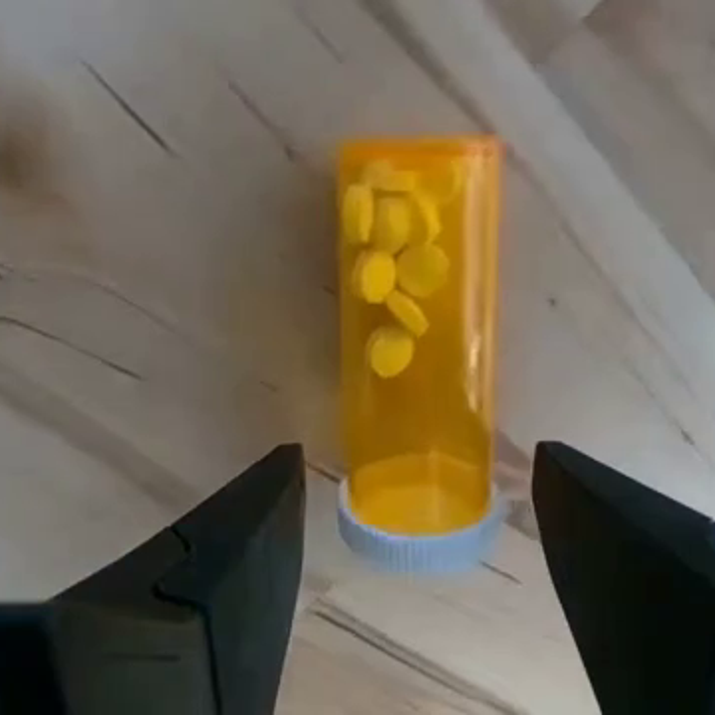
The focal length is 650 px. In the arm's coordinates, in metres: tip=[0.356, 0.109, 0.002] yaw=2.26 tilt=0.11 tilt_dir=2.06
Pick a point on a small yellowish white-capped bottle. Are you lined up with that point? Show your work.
Small yellowish white-capped bottle: at (420, 513)
Spot straight below the gripper: (428, 467)
Gap right in the image ≈ -0.002 m
Gap up in the image ≈ -0.006 m
Image right, in the arm's axes = (cos(yaw), sin(yaw)) = (cos(2.26), sin(2.26)) = (-0.636, 0.772)
Image up, in the arm's axes = (-sin(yaw), cos(yaw)) = (-0.772, -0.636)
Move = gap right · image right + gap up · image up = -0.002 · (-0.636, 0.772) + (-0.006) · (-0.772, -0.636) = (0.006, 0.002) m
Goal = tip + move = (0.356, 0.109) + (0.006, 0.002) = (0.362, 0.111) m
Length of the move = √(0.006² + 0.002²) = 0.006 m
Lined up (within 0.02 m)? 0.006 < 0.02, so yes
